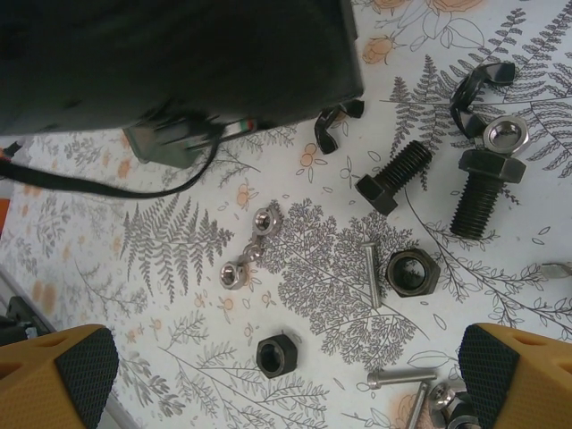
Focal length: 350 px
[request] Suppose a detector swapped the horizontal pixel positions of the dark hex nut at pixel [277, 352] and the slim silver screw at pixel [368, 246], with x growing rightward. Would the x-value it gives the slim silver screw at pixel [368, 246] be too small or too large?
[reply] too small
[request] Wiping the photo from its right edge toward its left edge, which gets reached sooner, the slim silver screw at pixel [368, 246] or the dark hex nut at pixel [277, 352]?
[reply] the slim silver screw
